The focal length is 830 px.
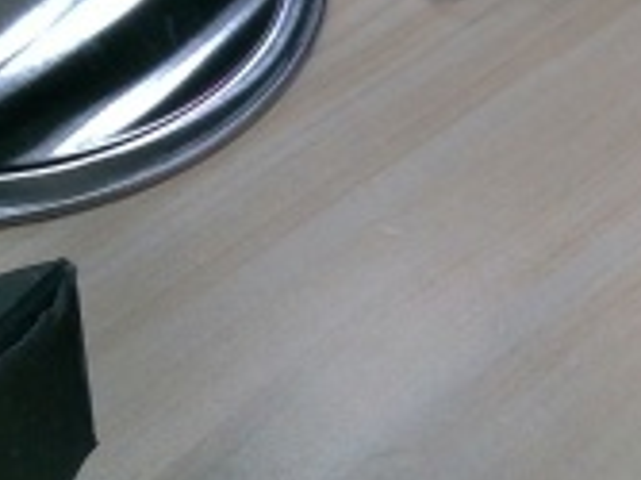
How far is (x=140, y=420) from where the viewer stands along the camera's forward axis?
131 millimetres

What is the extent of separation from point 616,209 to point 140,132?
0.306ft

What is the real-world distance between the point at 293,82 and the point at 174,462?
0.273 feet

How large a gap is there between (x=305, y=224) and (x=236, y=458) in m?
0.046

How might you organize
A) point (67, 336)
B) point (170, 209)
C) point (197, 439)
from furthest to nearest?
point (170, 209)
point (197, 439)
point (67, 336)

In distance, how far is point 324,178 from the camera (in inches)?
6.34

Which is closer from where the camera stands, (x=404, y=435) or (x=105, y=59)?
(x=404, y=435)

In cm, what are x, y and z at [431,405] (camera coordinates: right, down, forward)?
(1.8, 2.7, 13.5)

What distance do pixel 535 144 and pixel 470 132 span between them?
0.014 m

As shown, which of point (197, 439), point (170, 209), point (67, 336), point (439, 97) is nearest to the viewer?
point (67, 336)

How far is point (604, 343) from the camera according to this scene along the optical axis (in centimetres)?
14.4

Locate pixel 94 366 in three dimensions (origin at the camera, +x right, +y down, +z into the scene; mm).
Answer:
(-36, 20, 136)

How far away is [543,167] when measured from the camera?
0.544 ft

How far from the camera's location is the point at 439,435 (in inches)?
5.22

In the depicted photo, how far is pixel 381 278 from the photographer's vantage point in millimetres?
149

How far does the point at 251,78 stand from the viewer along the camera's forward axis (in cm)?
17.0

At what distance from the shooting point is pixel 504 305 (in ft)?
0.482

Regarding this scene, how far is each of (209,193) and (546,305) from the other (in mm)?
65

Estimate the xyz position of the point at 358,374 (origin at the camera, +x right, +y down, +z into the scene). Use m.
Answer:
(0.007, 0.022, 0.138)

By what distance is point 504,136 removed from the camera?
6.69 inches

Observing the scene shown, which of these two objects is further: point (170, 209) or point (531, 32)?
point (531, 32)

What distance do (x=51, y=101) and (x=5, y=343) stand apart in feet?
0.302
